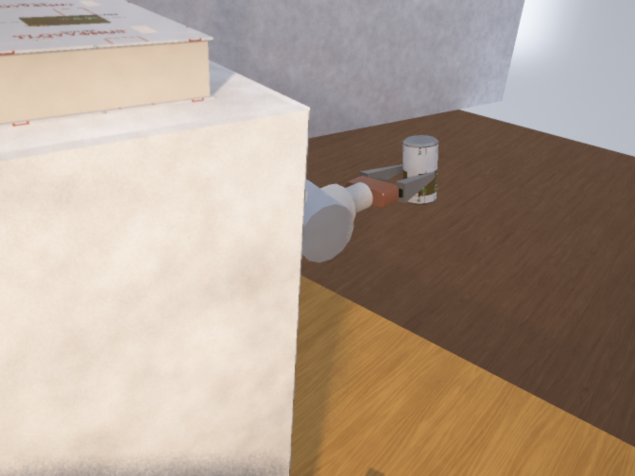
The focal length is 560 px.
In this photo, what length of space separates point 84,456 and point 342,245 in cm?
66.7

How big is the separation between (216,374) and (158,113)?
13.2 centimetres

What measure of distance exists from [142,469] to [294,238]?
139 mm

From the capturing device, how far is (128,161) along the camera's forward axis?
0.677 ft

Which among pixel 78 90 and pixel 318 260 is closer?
pixel 78 90

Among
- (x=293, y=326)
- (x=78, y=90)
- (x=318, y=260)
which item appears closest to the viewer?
(x=78, y=90)

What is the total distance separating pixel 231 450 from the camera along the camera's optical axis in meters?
0.320

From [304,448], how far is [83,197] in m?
0.613

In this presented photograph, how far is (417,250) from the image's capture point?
282.6cm

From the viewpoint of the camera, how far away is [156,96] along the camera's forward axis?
0.782 ft

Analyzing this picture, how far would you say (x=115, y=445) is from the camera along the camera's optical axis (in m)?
0.264

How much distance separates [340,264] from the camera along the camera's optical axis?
2.670 metres

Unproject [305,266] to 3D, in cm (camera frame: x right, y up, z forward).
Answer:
(-5.4, -13.6, 263.8)

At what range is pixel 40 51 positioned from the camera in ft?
0.666

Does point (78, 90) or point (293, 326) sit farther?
point (293, 326)

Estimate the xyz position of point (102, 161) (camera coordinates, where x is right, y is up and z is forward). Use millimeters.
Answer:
(-76, 27, 200)

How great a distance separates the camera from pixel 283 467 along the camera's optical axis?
0.361 meters
